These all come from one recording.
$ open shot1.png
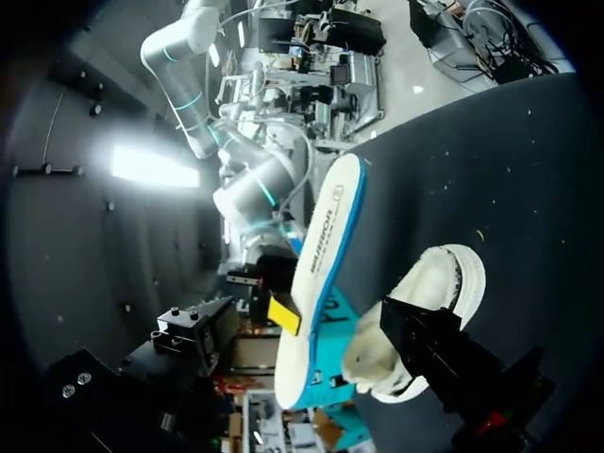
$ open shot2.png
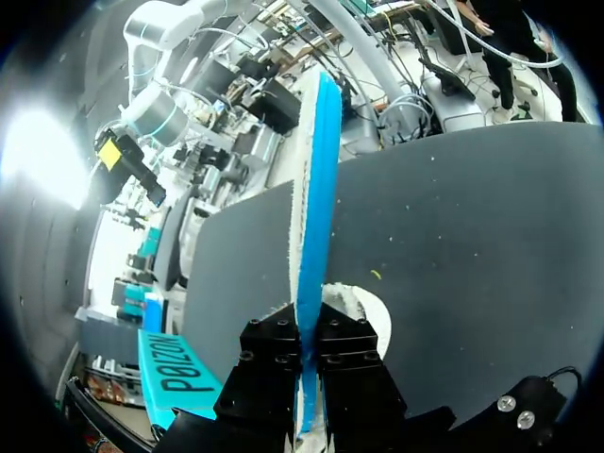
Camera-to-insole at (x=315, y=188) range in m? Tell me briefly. It's about 0.07 meters away.
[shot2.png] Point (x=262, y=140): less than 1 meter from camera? no
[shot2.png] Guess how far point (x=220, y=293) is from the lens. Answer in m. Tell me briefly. Maybe 0.38 meters.
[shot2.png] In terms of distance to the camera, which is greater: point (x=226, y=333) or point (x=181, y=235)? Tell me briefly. The farther one is point (x=181, y=235).
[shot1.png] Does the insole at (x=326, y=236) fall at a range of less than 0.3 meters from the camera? yes
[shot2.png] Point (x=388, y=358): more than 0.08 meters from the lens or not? yes
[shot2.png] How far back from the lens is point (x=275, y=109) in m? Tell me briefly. That's 1.74 meters.
